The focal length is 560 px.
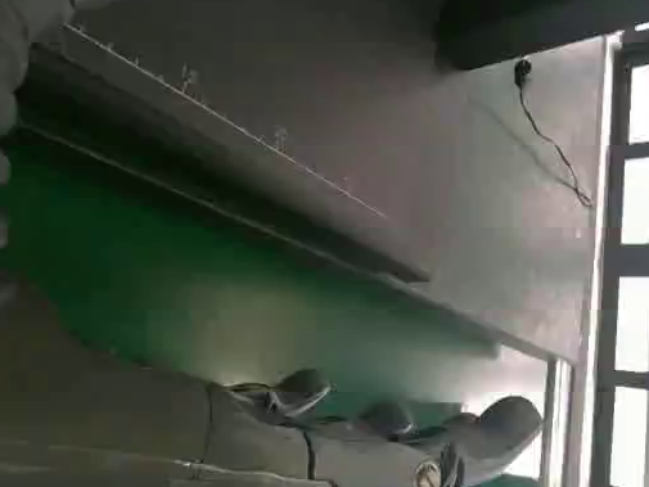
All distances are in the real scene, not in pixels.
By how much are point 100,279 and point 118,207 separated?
0.035 meters

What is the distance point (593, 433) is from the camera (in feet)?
8.344

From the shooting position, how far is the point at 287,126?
26.9 cm

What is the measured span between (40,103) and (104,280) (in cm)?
8.8

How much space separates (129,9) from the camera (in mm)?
213

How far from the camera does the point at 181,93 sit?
229 mm

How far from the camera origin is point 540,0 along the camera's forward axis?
1.040ft

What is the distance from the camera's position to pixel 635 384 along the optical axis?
2.514 meters

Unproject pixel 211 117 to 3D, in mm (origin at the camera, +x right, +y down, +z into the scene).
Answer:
(-45, -51, 238)

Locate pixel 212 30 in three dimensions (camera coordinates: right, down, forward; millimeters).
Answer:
(-45, -88, 240)

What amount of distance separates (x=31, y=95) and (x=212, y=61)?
68 mm

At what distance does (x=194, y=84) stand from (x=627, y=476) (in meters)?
2.950

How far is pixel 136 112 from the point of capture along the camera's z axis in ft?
0.718

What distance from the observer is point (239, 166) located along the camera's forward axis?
250 mm

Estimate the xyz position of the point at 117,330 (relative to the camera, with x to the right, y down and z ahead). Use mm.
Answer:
(-98, 42, 277)

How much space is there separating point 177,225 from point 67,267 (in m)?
0.060

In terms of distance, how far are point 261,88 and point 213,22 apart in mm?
33

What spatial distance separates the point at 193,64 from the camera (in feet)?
0.765
